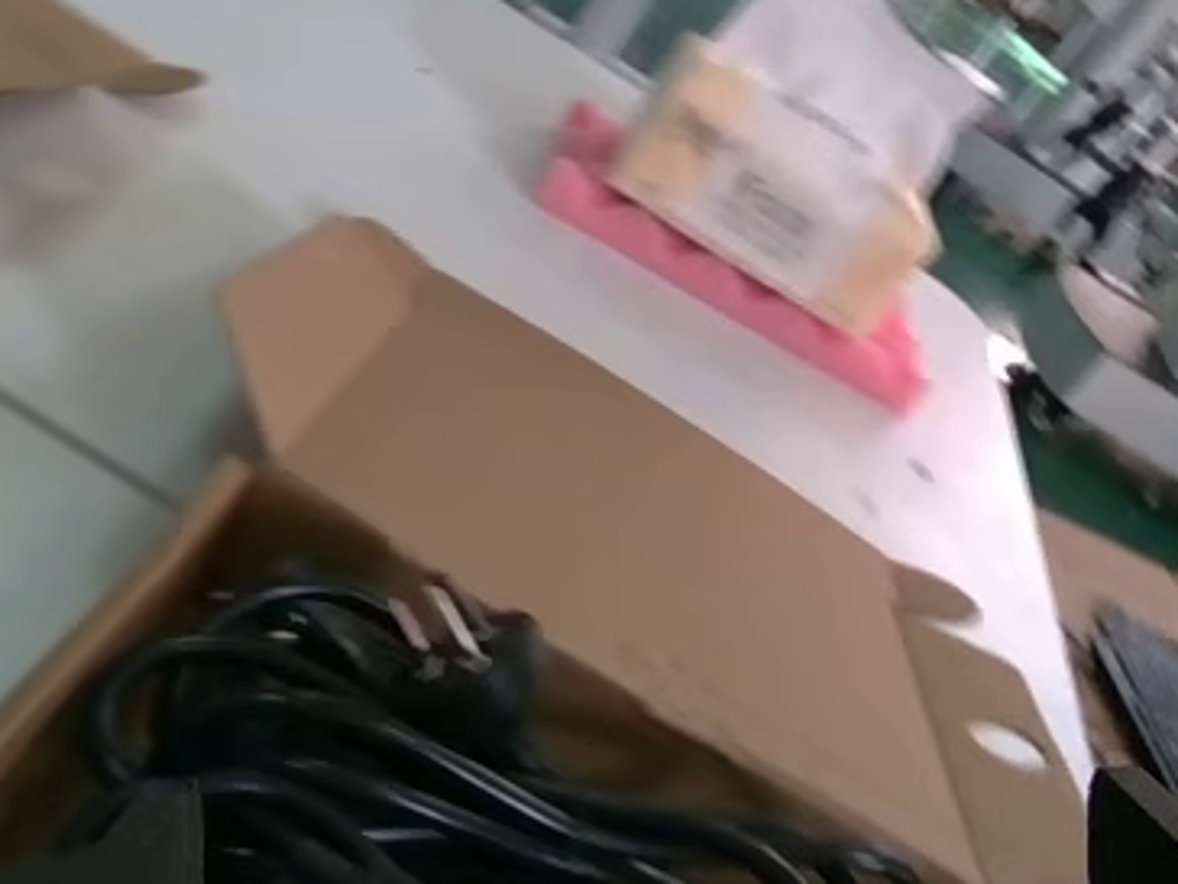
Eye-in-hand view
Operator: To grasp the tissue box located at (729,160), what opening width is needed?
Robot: Around 8.4 cm
